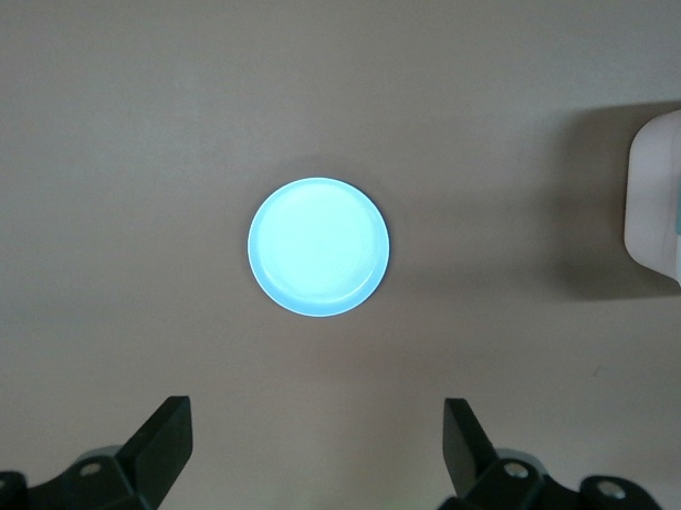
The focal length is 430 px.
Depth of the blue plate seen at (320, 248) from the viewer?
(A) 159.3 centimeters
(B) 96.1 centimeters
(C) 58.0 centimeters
C

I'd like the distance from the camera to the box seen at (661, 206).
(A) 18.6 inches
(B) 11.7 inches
A

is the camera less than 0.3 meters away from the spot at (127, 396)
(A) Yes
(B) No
B

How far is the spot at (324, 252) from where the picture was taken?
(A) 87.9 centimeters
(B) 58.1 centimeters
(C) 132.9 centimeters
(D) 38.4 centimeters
B

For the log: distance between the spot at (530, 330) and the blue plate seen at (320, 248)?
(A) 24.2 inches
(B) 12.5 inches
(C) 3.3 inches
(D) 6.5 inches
B

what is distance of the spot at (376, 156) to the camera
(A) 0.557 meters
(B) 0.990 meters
A

